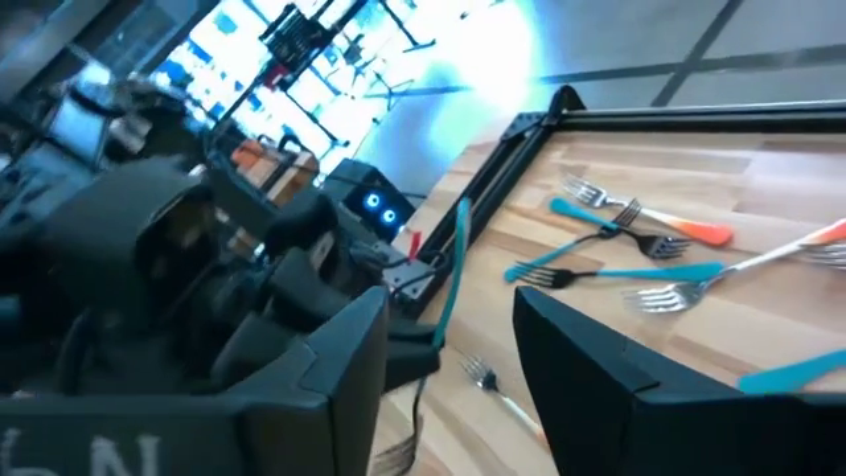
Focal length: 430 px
In a horizontally flipped, selfie-style version of this photo, is the slim teal-handled utensil at (785, 378) on the left or right? Answer: left
Moving your eyes downward from the top of the picture, which do you hit first: the orange-handled fork at (711, 233) or the slim teal-handled utensil at (785, 378)? Answer: the orange-handled fork
